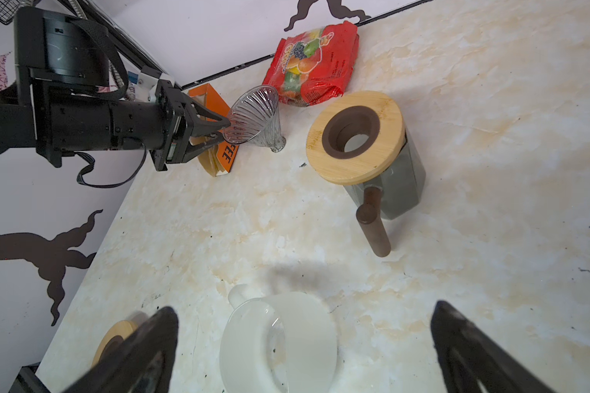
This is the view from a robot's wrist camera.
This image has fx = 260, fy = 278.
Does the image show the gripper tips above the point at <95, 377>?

yes

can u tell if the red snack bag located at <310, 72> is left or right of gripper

right

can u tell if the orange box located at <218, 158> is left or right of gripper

left

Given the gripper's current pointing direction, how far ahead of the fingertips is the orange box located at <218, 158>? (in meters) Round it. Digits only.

0.37

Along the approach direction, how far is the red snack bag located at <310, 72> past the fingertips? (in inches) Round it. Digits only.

16

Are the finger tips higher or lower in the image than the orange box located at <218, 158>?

lower

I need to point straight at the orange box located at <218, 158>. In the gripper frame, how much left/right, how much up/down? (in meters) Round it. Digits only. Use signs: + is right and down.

-0.15, 0.11

